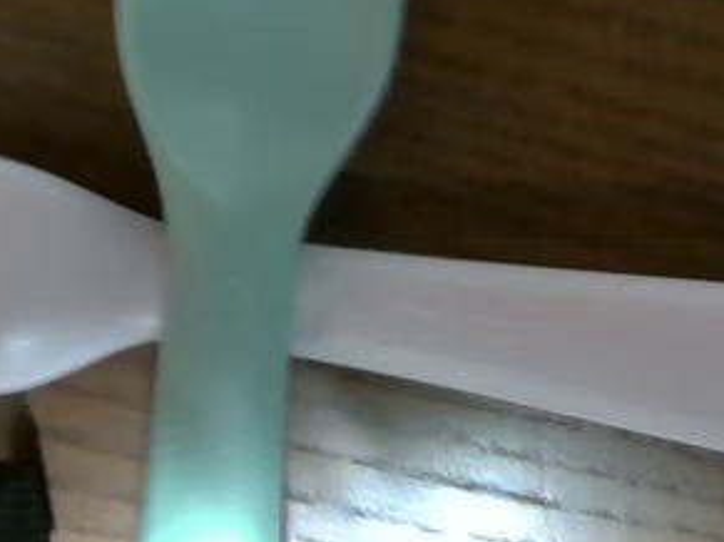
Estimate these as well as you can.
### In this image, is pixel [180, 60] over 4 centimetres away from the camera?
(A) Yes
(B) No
A

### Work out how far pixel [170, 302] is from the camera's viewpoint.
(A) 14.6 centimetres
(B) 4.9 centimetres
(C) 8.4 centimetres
C

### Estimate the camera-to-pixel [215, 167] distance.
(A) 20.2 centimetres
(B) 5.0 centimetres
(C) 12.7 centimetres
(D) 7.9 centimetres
D

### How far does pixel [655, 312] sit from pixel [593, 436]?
1.8 centimetres

